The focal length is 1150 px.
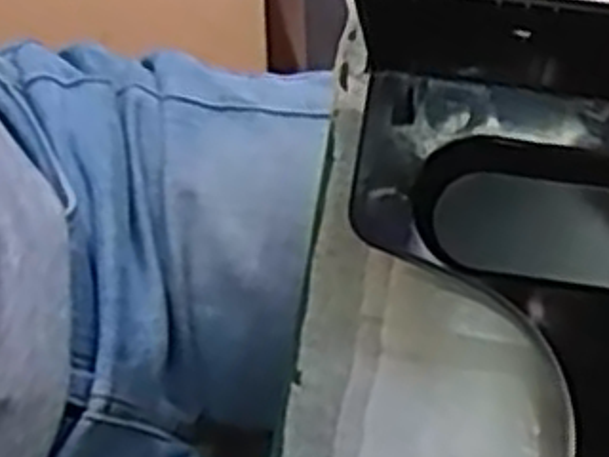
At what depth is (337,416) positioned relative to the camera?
0.307 m

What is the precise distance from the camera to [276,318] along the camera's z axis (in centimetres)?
53.6

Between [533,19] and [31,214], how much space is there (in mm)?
291

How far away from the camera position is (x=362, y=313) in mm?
311

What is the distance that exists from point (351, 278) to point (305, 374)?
0.028 m

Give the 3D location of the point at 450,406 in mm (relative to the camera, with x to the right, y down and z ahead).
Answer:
(38, 47, 301)

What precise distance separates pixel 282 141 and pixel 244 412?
0.427 feet

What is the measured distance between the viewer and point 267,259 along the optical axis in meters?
0.536

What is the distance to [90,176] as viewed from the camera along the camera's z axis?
1.726 ft

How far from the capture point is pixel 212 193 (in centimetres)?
53.8

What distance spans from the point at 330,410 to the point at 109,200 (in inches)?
9.50

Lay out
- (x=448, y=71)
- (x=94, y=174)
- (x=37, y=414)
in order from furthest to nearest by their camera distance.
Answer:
(x=94, y=174), (x=37, y=414), (x=448, y=71)

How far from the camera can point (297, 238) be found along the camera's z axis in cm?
53.3

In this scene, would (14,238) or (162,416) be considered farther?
(162,416)

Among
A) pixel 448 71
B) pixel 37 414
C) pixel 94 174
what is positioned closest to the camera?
pixel 448 71

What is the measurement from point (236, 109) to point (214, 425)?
0.155 meters

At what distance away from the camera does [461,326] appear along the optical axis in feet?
1.007

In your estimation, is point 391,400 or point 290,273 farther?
point 290,273

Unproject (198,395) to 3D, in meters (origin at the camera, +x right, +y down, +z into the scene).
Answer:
(-0.051, 0.080, 0.563)

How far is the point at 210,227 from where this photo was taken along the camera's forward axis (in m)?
0.538

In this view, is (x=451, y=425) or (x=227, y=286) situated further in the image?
(x=227, y=286)

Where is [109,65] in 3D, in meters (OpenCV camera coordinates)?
(-0.097, -0.081, 0.584)

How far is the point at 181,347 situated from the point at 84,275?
70mm
